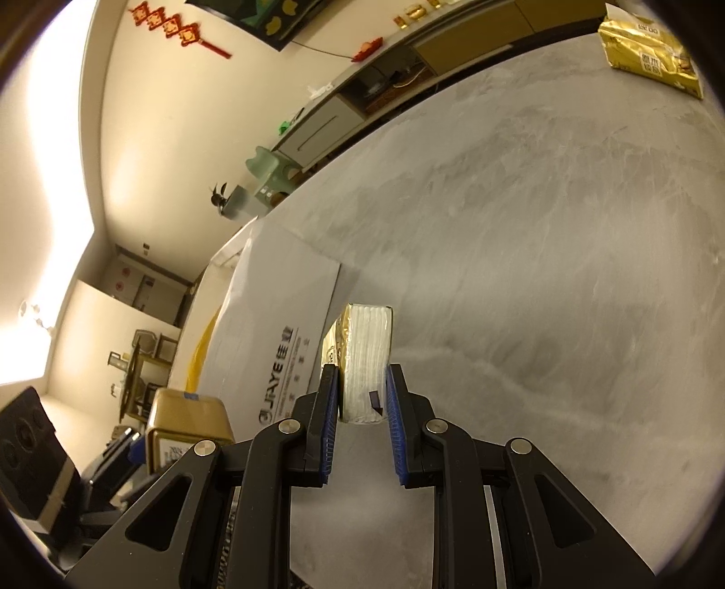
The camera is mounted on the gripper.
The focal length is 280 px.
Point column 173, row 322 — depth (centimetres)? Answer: 489.1 cm
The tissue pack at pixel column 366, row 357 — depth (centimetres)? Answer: 11.9 cm
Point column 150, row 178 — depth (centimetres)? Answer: 234.2 cm
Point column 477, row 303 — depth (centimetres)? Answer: 19.4 cm
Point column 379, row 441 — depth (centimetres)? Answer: 20.6 cm
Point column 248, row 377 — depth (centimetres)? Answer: 25.0 cm
